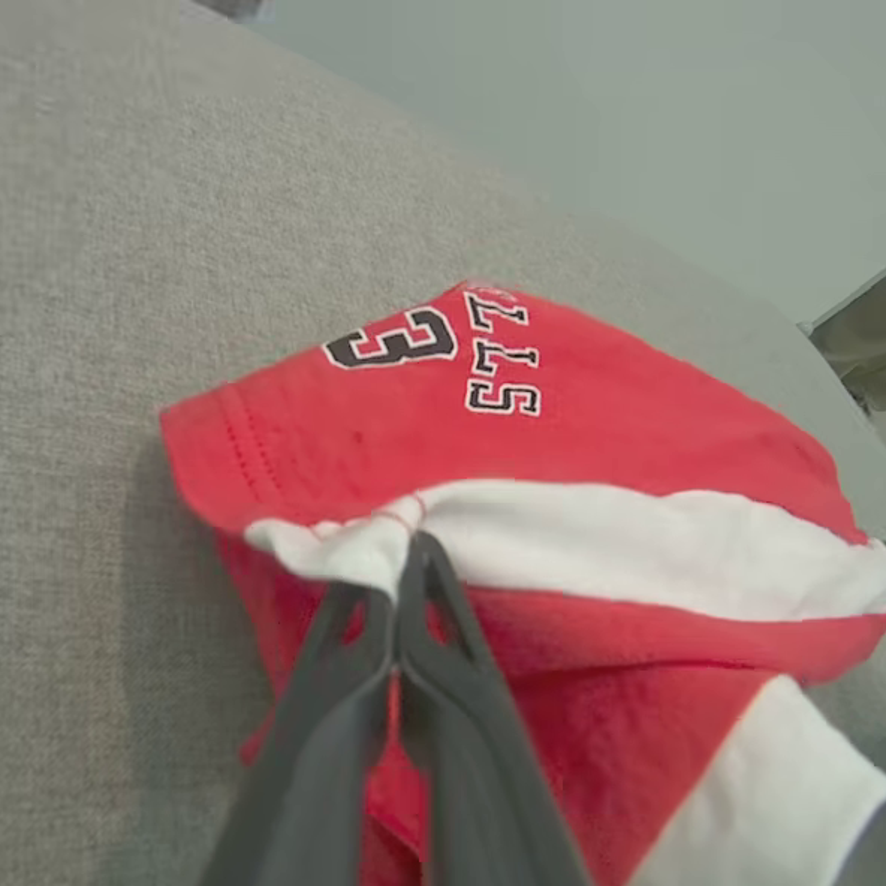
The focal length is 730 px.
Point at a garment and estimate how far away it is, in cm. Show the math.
Pixel: (680, 581)
Endpoints: (294, 356), (862, 826)
Apparent size = √((862 − 294)² + (826 − 356)²) = 737 px
Physical size ≈ 13.3 cm
Distance = focal length × physical size / apparent size = 730 × 13.3 / 737 = 13.2 cm
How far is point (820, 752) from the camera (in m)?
0.111
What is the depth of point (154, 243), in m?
0.204
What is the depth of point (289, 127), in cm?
28.5
